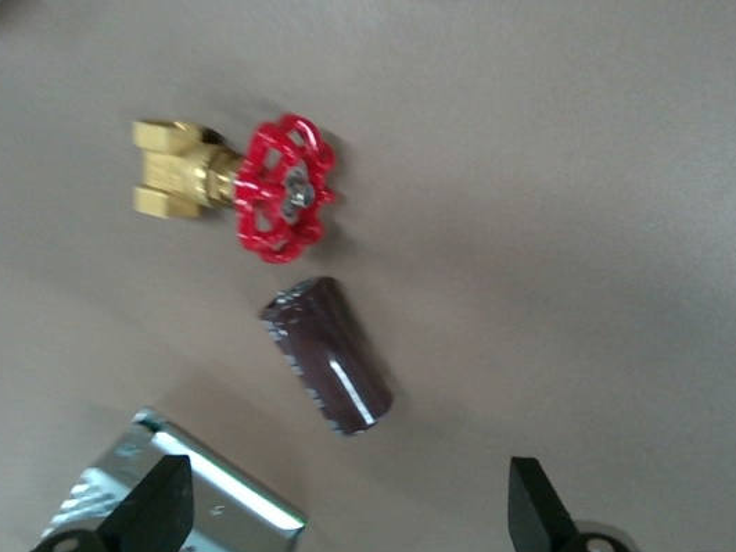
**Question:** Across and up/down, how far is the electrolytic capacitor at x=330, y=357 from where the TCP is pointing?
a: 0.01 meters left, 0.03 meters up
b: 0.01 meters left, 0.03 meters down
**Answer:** a: 0.01 meters left, 0.03 meters up

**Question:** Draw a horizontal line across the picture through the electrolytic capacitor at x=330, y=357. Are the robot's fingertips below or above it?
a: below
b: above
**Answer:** a: below

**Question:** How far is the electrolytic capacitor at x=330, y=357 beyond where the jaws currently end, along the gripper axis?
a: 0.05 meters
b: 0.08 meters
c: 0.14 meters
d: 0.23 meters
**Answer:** a: 0.05 meters

